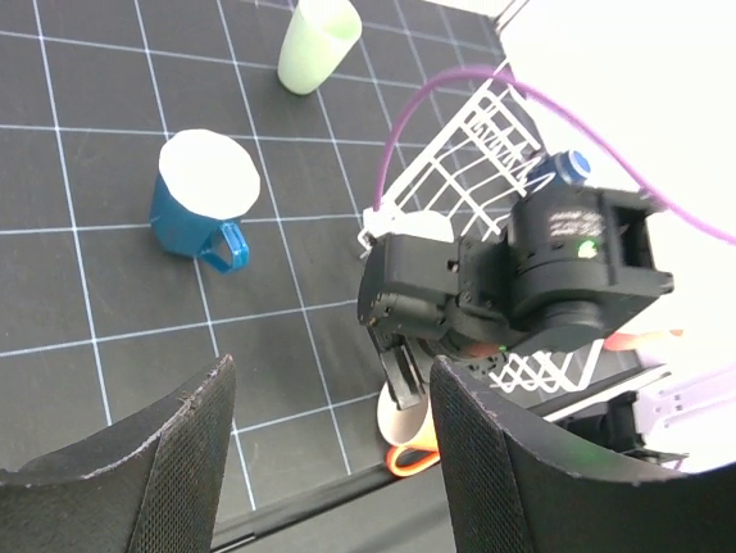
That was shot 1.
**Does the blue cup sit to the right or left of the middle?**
Left

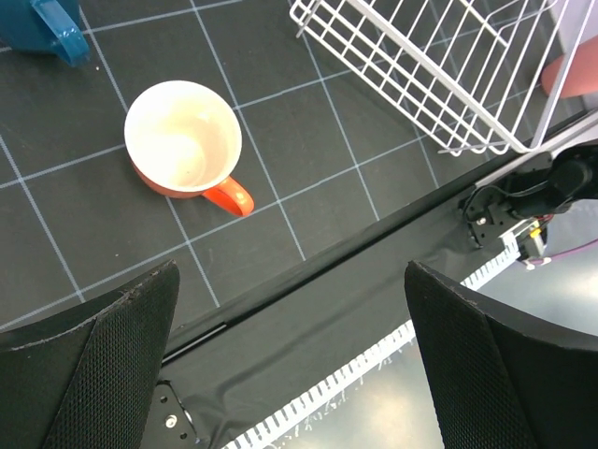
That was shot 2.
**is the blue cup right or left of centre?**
Left

